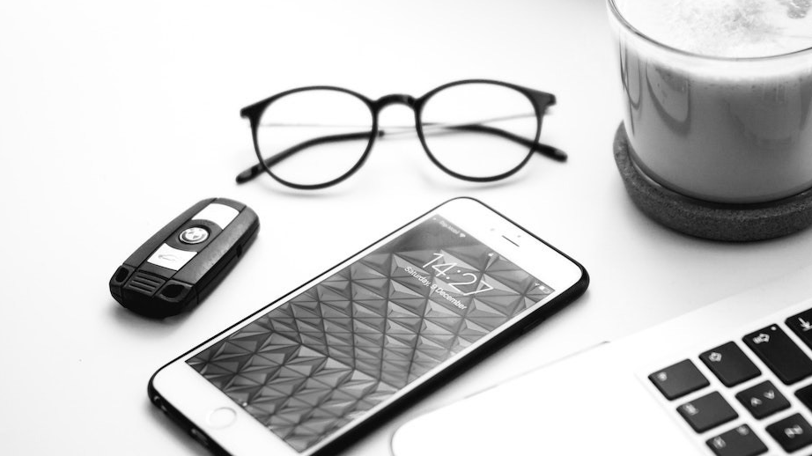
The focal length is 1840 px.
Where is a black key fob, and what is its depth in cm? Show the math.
Position in the image: (185, 259)
Edge pixels: (123, 305), (251, 209)
Apparent span = √((251 − 123)² + (305 − 209)²) = 160 px
True span ≈ 5.5 cm
Depth = focal length × true span ÷ apparent span = 1840 × 5.5 ÷ 160 = 63.2 cm
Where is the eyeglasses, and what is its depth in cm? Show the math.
Position in the image: (440, 127)
Edge pixels: (255, 137), (541, 124)
Apparent span = √((541 − 255)² + (137 − 124)²) = 286 px
True span ≈ 10.8 cm
Depth = focal length × true span ÷ apparent span = 1840 × 10.8 ÷ 286 = 69.5 cm
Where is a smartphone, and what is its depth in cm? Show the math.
Position in the image: (364, 341)
Edge pixels: (189, 431), (549, 246)
Apparent span = √((549 − 189)² + (431 − 246)²) = 405 px
True span ≈ 13.4 cm
Depth = focal length × true span ÷ apparent span = 1840 × 13.4 ÷ 405 = 60.9 cm
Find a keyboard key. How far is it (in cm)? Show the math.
Position in the image: (781, 354)
Edge pixels: (750, 333), (808, 376)
Apparent span = √((808 − 750)² + (376 − 333)²) = 72 px
True span ≈ 2.3 cm
Depth = focal length × true span ÷ apparent span = 1840 × 2.3 ÷ 72 = 58.8 cm
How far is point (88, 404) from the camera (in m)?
0.601
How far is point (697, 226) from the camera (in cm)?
63.7
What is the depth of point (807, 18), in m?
0.615
